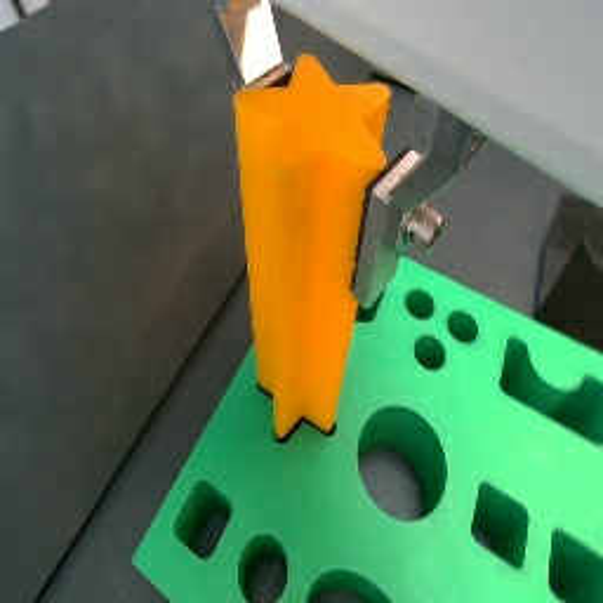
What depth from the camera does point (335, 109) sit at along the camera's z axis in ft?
0.401

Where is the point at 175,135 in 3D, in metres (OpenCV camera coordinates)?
(-0.101, -0.108, 0.313)

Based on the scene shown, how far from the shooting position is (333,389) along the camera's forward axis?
188mm

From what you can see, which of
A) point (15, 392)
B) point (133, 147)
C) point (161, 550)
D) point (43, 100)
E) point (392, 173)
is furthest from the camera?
point (133, 147)

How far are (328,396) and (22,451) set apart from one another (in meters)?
0.191

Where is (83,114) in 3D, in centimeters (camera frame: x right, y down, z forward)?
(-15.3, -10.4, 26.6)

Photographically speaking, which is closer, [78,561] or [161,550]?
[161,550]

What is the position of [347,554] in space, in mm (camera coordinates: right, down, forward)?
(28, 100, 195)

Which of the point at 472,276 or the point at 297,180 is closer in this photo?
the point at 297,180

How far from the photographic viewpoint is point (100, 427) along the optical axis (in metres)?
0.255

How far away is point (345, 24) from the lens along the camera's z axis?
0.078 meters

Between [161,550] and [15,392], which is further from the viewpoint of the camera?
[15,392]

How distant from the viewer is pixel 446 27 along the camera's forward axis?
2.61 inches

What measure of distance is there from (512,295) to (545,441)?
14.3cm

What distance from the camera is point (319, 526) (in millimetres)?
201

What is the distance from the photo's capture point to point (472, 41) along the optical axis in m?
0.065

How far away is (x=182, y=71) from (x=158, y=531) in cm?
27.6

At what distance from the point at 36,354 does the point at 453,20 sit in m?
0.265

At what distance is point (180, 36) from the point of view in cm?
32.4

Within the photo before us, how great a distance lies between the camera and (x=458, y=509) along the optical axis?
0.668 ft

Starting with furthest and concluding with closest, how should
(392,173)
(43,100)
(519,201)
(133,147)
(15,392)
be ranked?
(519,201) > (133,147) > (43,100) > (15,392) > (392,173)

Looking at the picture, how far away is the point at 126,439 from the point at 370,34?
262 millimetres
